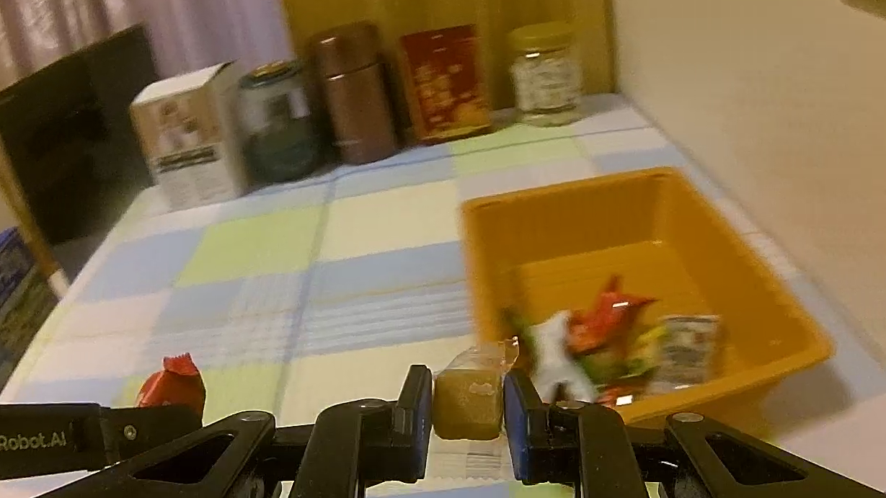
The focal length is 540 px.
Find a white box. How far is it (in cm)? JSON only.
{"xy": [186, 115], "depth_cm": 67.2}
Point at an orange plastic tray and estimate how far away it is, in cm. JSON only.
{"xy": [542, 251], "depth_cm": 50.2}
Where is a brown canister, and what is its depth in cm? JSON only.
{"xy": [346, 53], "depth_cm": 69.5}
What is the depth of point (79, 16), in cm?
131.4
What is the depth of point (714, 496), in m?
0.062
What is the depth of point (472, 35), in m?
0.701
